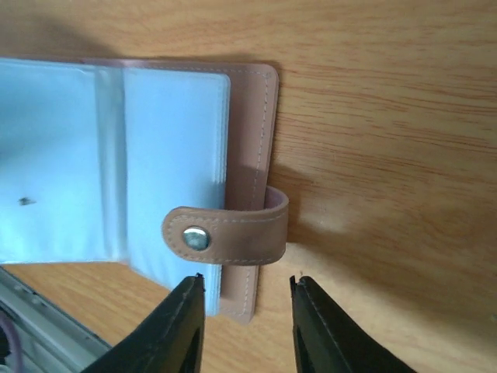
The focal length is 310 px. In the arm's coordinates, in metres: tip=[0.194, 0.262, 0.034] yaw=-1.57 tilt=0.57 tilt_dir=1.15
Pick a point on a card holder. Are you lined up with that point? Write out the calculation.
Card holder: at (247, 232)
Spot straight below the gripper: (283, 258)
Error right in the picture ≈ -0.001 m
Error up in the picture ≈ 0.020 m
Picture right, in the arm's axes = (cos(yaw), sin(yaw)) = (cos(-1.57), sin(-1.57)) = (0.001, -1.000)
Picture up, in the arm's axes = (-sin(yaw), cos(yaw)) = (1.000, 0.001)
Move = error right · picture right + error up · picture up = -0.001 · (0.001, -1.000) + 0.020 · (1.000, 0.001) = (0.020, 0.001) m
Target = tip + move = (0.194, 0.262) + (0.020, 0.001) = (0.214, 0.263) m
Length of the move = √(0.020² + 0.001²) = 0.02002 m
Lined up (within 0.02 m)? 0.02002 ≥ 0.02, so no
